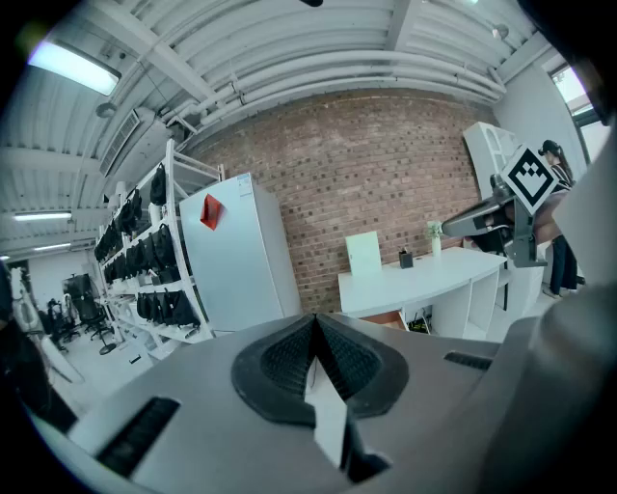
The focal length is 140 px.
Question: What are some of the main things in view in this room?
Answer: Refrigerator-like white cabinet, shelves of black bags, desk, plant, person, gripper

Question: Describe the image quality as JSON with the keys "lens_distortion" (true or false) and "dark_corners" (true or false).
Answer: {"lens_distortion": true, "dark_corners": true}

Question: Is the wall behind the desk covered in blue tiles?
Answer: No, the wall behind the desk is made of brown and reddish brick.

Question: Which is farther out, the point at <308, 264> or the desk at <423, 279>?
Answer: point at <308, 264>

